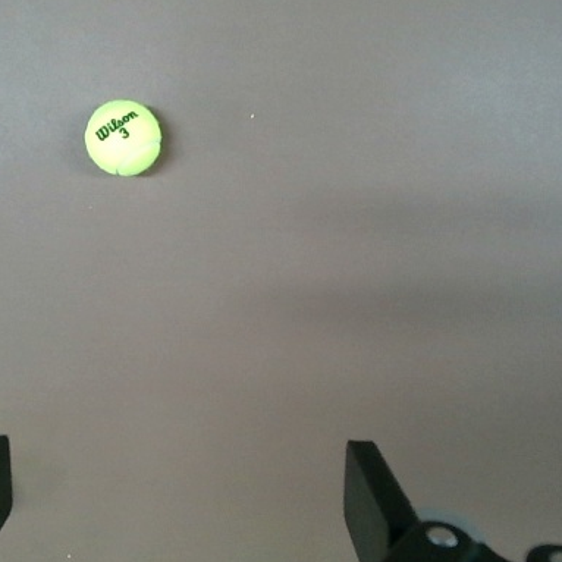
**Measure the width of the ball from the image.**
2.6 inches

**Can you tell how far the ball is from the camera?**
19.6 inches

